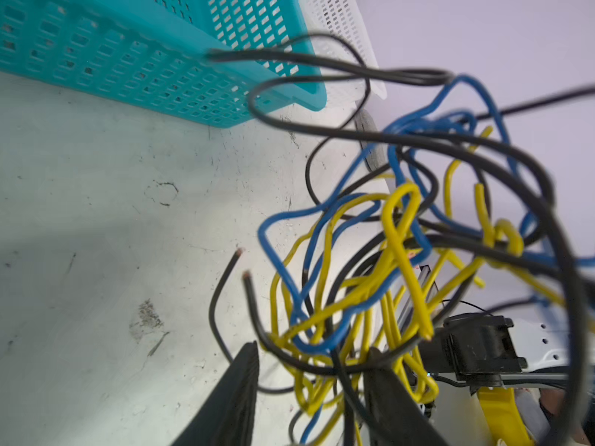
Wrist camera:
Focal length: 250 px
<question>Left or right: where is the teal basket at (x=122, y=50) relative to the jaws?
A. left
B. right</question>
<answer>A. left</answer>
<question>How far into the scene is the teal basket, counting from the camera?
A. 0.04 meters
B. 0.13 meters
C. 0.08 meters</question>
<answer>B. 0.13 meters</answer>
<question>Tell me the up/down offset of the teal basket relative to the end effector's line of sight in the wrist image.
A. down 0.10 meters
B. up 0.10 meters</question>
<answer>B. up 0.10 meters</answer>
